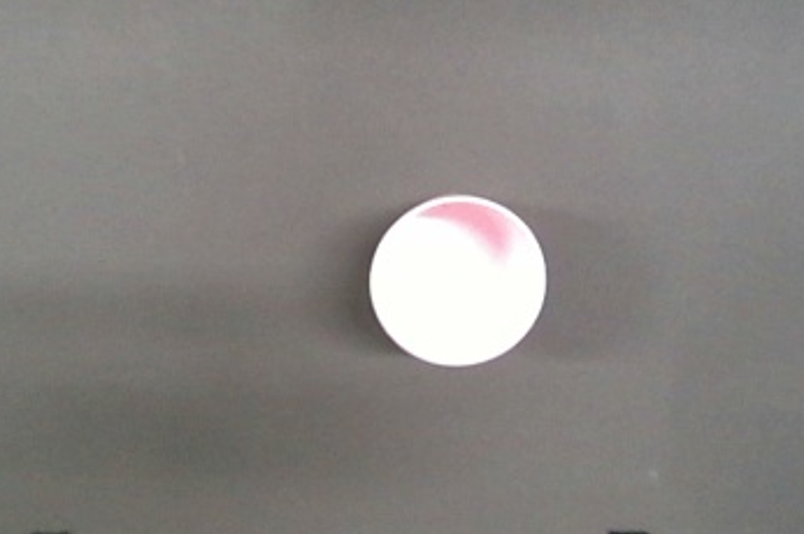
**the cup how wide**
90 mm

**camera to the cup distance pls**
470 mm

